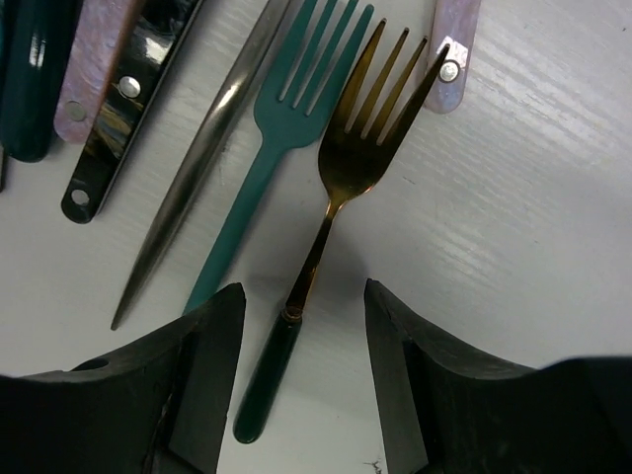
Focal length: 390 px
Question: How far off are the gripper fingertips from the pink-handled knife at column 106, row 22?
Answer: Roughly 4.1in.

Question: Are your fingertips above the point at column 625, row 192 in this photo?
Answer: No.

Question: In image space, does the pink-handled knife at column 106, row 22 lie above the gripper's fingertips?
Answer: Yes.

